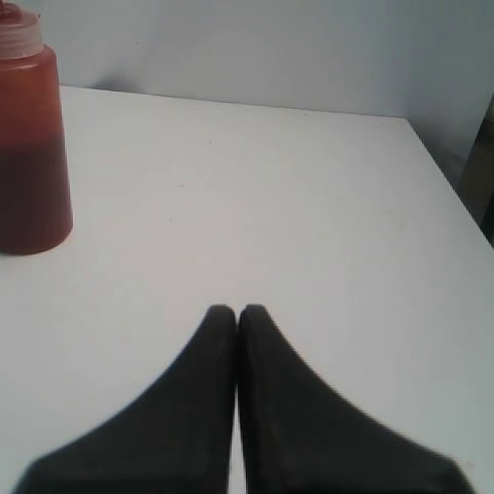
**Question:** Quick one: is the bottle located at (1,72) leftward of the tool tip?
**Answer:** yes

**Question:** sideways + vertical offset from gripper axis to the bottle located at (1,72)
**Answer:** Left: 14.9 centimeters, up: 5.1 centimeters.

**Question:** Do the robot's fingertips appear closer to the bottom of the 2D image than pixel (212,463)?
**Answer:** No.

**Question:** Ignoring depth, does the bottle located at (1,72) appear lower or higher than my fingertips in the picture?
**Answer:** Higher.

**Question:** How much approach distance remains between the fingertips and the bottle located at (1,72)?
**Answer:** 25.5 centimeters.

